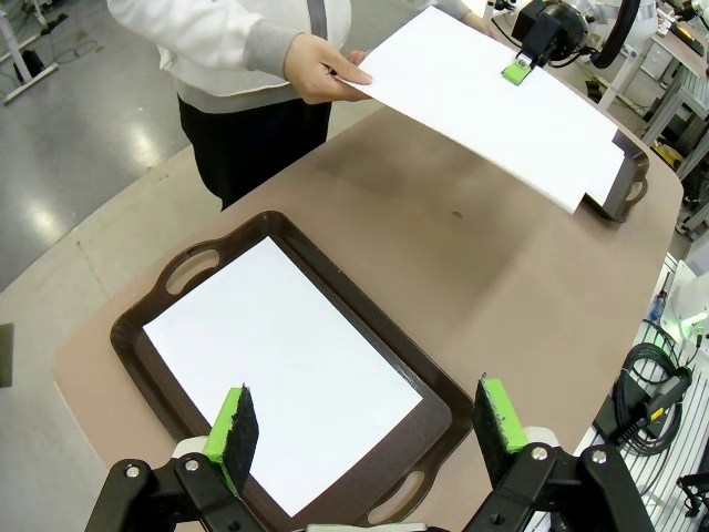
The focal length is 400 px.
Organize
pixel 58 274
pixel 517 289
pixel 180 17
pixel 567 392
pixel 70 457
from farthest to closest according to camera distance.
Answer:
pixel 58 274 → pixel 70 457 → pixel 517 289 → pixel 567 392 → pixel 180 17

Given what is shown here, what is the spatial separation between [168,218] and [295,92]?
112.1 cm

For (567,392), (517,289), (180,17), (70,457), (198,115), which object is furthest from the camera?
(70,457)

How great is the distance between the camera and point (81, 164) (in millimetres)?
1658

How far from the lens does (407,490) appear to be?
415 millimetres

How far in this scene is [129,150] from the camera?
1.712m

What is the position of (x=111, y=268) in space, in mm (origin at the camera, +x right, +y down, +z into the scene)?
(-993, -9, 1436)

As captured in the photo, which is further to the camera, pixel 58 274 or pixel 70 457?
pixel 58 274

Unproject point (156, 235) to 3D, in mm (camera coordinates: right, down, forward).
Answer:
(-814, -146, 1517)

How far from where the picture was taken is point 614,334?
0.533m

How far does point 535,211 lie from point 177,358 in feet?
1.922

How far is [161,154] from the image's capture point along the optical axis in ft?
5.605

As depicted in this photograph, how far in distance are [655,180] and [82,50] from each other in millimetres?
3341

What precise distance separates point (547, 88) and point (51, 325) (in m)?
1.782

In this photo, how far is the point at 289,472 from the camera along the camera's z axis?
412 millimetres

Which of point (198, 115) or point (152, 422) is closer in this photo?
point (152, 422)

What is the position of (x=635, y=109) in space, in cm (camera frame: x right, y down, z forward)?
(207.8, -119.3, 226.4)

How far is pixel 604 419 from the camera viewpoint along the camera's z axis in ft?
1.875

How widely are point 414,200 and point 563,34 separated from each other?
331mm

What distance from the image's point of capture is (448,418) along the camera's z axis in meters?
0.457

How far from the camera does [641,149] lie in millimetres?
747

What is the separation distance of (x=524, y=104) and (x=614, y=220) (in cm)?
33.2

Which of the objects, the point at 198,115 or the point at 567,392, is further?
the point at 198,115
